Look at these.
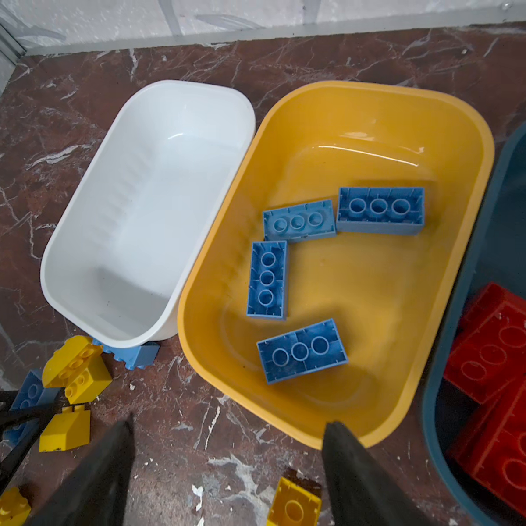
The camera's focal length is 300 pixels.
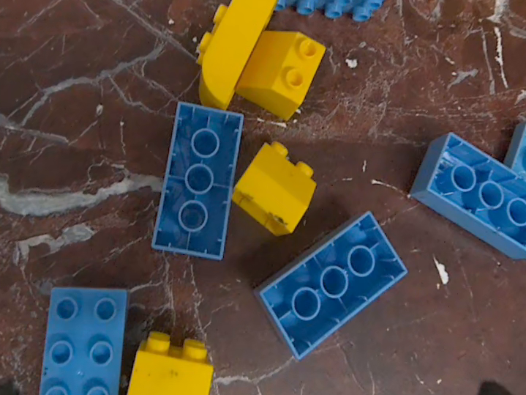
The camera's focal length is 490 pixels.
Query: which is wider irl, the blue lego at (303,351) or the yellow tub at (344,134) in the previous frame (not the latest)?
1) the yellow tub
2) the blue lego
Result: 1
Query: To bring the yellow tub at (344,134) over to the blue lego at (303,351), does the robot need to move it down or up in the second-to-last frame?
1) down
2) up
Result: 1
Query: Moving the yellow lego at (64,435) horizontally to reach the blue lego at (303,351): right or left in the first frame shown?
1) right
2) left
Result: 1
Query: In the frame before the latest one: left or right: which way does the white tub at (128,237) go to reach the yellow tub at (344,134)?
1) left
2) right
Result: 2
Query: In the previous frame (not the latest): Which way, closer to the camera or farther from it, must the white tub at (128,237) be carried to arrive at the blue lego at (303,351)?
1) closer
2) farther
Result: 1
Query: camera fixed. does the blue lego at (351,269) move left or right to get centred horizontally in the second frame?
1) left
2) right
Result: 1
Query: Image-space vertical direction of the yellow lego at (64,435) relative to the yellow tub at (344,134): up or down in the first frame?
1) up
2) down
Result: 2
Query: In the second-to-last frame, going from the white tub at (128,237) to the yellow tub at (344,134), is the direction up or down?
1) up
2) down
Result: 1
